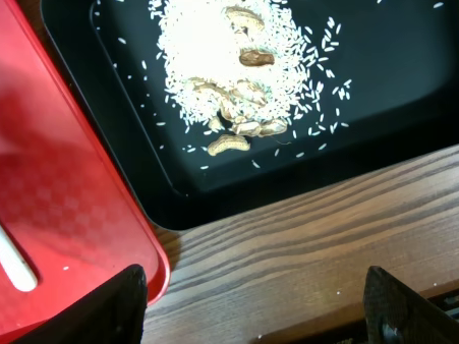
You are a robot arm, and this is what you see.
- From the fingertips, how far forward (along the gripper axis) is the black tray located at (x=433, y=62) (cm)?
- Approximately 17.1 cm.
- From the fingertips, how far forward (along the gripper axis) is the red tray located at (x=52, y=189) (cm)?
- Approximately 17.4 cm.
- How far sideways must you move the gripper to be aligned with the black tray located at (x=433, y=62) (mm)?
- Roughly 126 mm to the right for the black tray located at (x=433, y=62).
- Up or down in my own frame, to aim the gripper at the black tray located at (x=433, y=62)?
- To aim directly at the black tray located at (x=433, y=62), the end effector must shift, in its own frame, up.
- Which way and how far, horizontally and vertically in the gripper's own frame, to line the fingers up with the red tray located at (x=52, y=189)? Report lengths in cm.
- The in-plane displacement from the gripper axis to the red tray located at (x=52, y=189) amounts to 17.6 cm to the left and 7.0 cm down.
